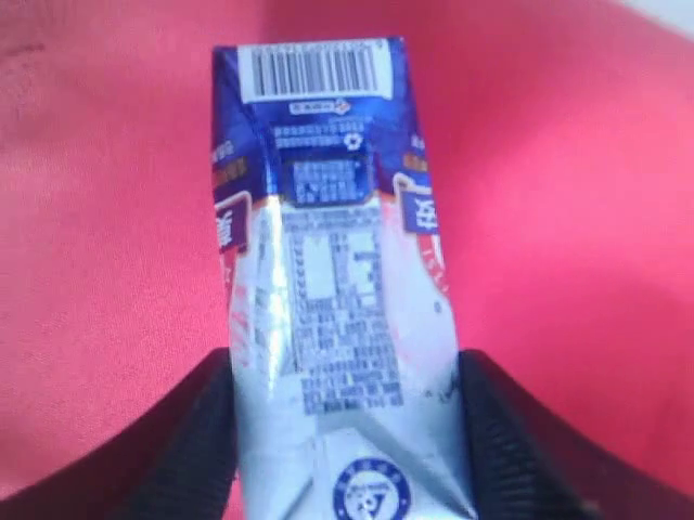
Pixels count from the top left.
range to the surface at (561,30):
16.8 cm
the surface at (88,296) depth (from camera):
14.7 cm
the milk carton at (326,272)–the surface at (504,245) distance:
8.2 cm
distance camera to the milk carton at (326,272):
10.1 cm
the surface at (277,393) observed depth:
9.7 cm
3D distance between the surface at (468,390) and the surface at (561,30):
12.3 cm
